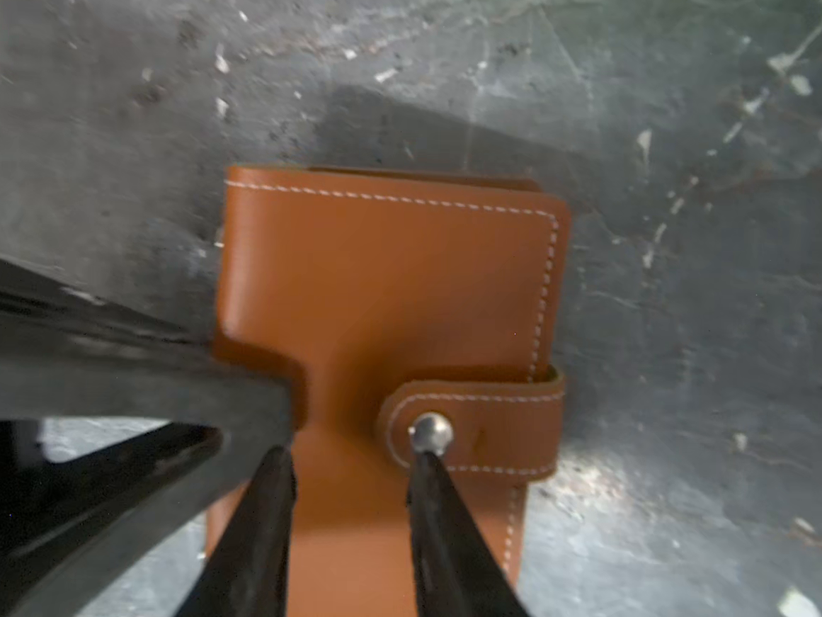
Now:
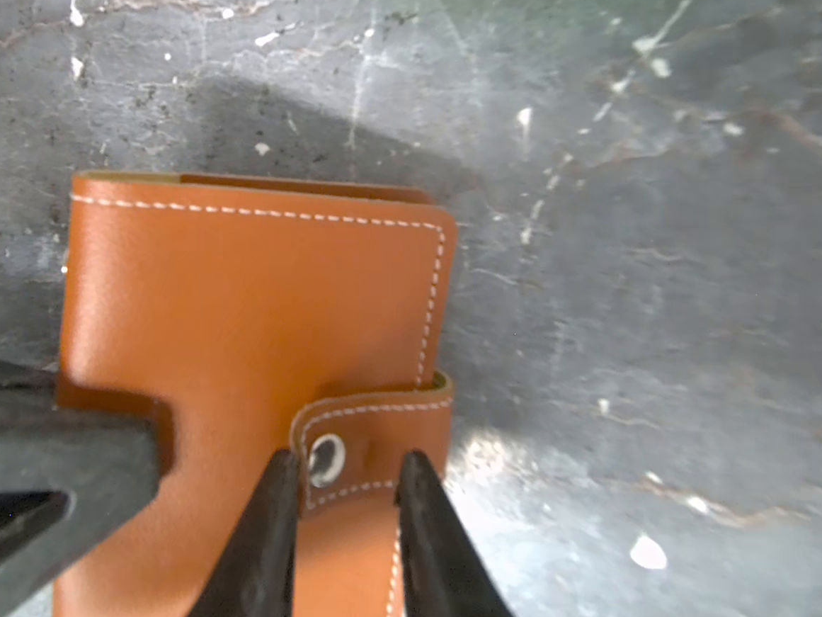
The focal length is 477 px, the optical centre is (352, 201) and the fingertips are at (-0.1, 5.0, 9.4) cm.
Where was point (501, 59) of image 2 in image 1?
[618, 84]
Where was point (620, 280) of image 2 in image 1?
[758, 308]
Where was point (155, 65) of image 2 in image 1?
[287, 103]
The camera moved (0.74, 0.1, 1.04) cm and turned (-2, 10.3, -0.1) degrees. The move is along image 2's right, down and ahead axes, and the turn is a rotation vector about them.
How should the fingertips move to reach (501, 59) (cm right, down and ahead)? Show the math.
Same point in image 1: (618, 84)
Lens distortion: small, but non-square pixels can throw off triangulation
Depth ≈ 11.5 cm
Right of the camera ≈ 3.6 cm
Down from the camera ≈ -3.2 cm
From the fingertips = (right, down, depth) − fingertips = (3.6, -3.2, 11.5) − (-0.1, 5.0, 9.4) = (3.7, -8.2, 2.1) cm
Between the fingers? no
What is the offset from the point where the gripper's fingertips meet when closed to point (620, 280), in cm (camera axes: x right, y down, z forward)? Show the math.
Same point in image 1: (758, 308)
Lens distortion: small
Without the rotation = (758, 308) rotated by (2, -10.3, 0.1) degrees = (626, 279)
Shift in x = 626 − 620 = 6 px, too small to triangulate
Depth ≈ 11.6 cm
Right of the camera = (x − centre x) × depth ÷ focal length = (620 − 352) × 11.6 ÷ 477 = 6.5 cm
Down from the camera = (y − centre y) × depth ÷ focal length = (280 − 201) × 11.6 ÷ 477 = 1.9 cm
From the fingertips = (right, down, depth) − fingertips = (6.5, 1.9, 11.6) − (-0.1, 5.0, 9.4) = (6.6, -3.1, 2.2) cm
Between the fingers? no
